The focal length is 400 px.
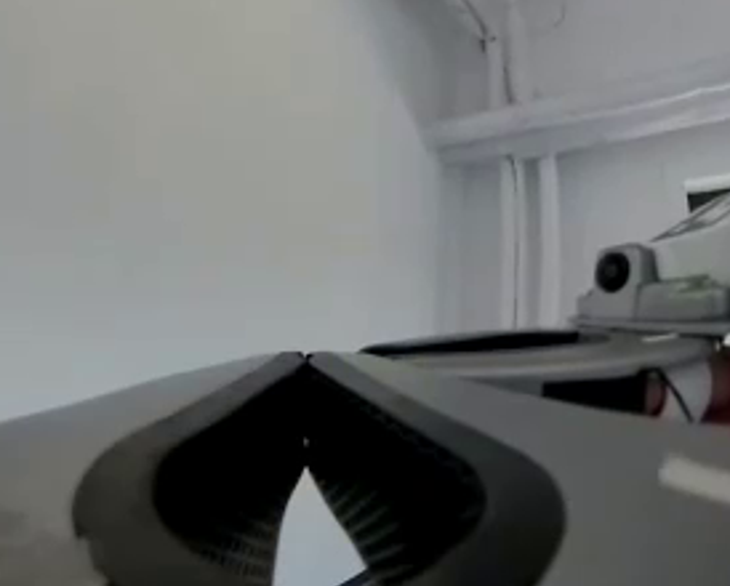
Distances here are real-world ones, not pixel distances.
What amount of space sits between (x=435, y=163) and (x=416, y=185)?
245 millimetres

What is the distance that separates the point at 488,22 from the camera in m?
1.855

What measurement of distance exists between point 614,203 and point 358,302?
4.487ft

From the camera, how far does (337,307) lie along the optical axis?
1.478m

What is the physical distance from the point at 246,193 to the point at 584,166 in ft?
5.673

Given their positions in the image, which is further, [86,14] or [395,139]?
[395,139]

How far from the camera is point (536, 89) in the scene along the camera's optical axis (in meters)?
1.901

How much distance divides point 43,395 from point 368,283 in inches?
45.31

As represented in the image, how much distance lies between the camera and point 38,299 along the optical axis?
69.2 centimetres

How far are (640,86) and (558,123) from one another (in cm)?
38.2

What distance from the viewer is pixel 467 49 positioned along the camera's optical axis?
2.057 meters

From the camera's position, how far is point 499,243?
6.764 ft

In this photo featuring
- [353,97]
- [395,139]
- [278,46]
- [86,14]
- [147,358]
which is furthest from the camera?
[395,139]

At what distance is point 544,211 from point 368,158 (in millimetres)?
965

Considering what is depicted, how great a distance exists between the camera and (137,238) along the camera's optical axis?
0.848m

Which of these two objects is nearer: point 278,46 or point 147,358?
point 147,358

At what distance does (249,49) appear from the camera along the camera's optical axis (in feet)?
3.317

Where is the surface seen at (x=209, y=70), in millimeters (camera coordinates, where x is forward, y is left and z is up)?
(915, 420, 586)

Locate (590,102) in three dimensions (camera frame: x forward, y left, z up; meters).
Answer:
(1.505, -0.987, 0.724)

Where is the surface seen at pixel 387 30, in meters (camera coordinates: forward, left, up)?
(1.605, -0.146, 1.190)

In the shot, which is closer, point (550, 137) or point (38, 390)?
point (38, 390)

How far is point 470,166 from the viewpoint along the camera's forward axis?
2113 millimetres

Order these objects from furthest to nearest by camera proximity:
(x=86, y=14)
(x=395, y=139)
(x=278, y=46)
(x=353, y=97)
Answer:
(x=395, y=139)
(x=353, y=97)
(x=278, y=46)
(x=86, y=14)
